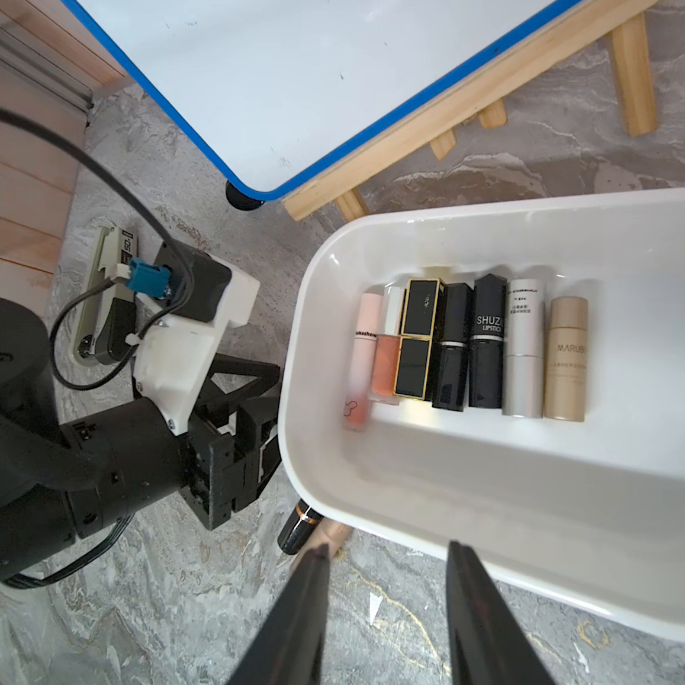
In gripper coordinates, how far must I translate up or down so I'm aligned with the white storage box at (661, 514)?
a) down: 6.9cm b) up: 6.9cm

a) down: 6.9cm

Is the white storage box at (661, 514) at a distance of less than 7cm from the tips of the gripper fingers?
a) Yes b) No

b) No

